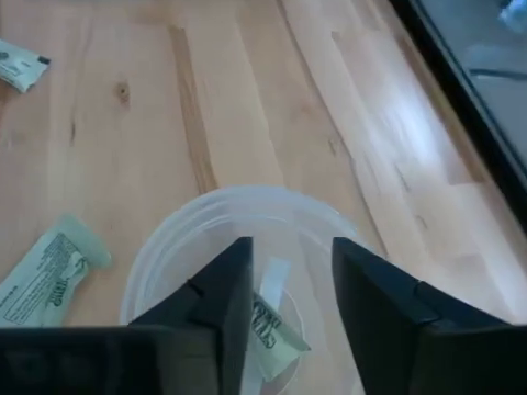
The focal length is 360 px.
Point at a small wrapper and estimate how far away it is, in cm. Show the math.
Location: (29, 302)
Edges: (17, 266), (67, 309)
Size in the image = sqrt((67 - 17)^2 + (309 - 266)^2) = 66 px
True size ≈ 3.0 cm
Distance = focal length * true size / size in the image = 360 * 3.0 / 66 = 16.4 cm
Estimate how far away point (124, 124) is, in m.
0.213
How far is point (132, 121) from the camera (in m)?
0.216
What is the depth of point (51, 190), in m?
0.181
